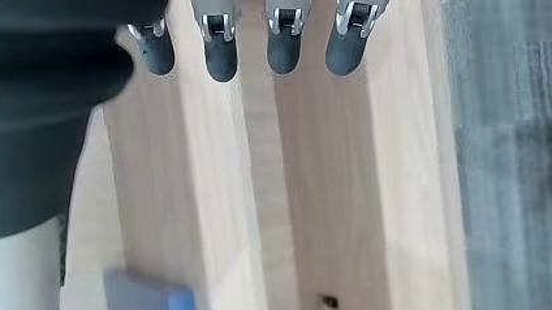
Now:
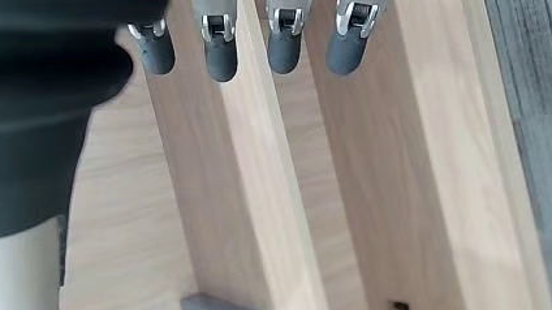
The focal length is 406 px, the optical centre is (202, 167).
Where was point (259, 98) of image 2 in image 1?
hidden
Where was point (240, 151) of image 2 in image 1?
[194, 120]
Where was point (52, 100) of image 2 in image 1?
on the gripper
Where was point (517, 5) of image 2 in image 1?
[472, 19]
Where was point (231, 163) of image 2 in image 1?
[183, 132]
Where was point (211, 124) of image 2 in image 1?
[167, 90]
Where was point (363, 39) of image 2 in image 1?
on the gripper
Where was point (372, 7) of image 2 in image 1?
on the gripper
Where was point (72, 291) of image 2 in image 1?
out of view
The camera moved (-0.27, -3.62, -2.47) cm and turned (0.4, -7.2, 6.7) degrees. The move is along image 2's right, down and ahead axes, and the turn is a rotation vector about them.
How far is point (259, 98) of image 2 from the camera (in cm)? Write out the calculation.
In image 1: hidden, so can't triangulate
Estimated depth ≈ 46.8 cm
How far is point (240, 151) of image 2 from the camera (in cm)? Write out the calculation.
In image 1: (194, 120)
Lens distortion: small
Without the rotation = (194, 120) rotated by (-0.4, 7.2, -6.7) degrees = (240, 121)
Disparity in y = 121 - 151 = -30 px
Pixels from centre = 121 - 167 = -46 px
Depth = (focal length × move down - pixels from centre × move ahead) / disparity = (406 × (-3.62) - (-46) × (-2.47)) / (-30) = (-1469.72 - 113.62) / (-30) = -1583.34 / (-30) = 52.8 cm
